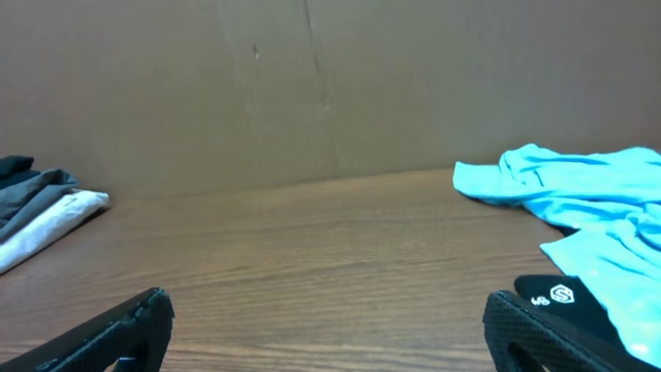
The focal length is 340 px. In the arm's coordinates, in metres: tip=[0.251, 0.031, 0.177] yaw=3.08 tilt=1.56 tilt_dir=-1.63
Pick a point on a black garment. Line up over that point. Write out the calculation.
Black garment: at (563, 301)
Going straight down, the gripper lands: below the image
Gap right in the image ≈ 0.177 m
Gap up in the image ≈ 0.150 m
Image right, in the arm's axes = (cos(yaw), sin(yaw)) = (cos(3.08), sin(3.08)) = (-0.998, 0.062)
Image up, in the arm's axes = (-sin(yaw), cos(yaw)) = (-0.062, -0.998)
Move = gap right · image right + gap up · image up = 0.177 · (-0.998, 0.062) + 0.150 · (-0.062, -0.998) = (-0.186, -0.139) m
Target = tip + move = (0.251, 0.031) + (-0.186, -0.139) = (0.065, -0.108) m
Distance to move = √((-0.186)² + (-0.139)²) = 0.232 m
Lined up to begin with (within 0.02 m)? 0.232 ≥ 0.02, so no
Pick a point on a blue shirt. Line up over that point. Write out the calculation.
Blue shirt: at (578, 191)
Going straight down, the gripper lands: below the image
Gap right in the image ≈ 0.277 m
Gap up in the image ≈ 0.290 m
Image right, in the arm's axes = (cos(yaw), sin(yaw)) = (cos(3.08), sin(3.08)) = (-0.998, 0.062)
Image up, in the arm's axes = (-sin(yaw), cos(yaw)) = (-0.062, -0.998)
Move = gap right · image right + gap up · image up = 0.277 · (-0.998, 0.062) + 0.290 · (-0.062, -0.998) = (-0.294, -0.272) m
Target = tip + move = (0.251, 0.031) + (-0.294, -0.272) = (-0.043, -0.241) m
Distance to move = √((-0.294)² + (-0.272)²) = 0.401 m
Lined up to begin with (within 0.02 m)? 0.401 ≥ 0.02, so no
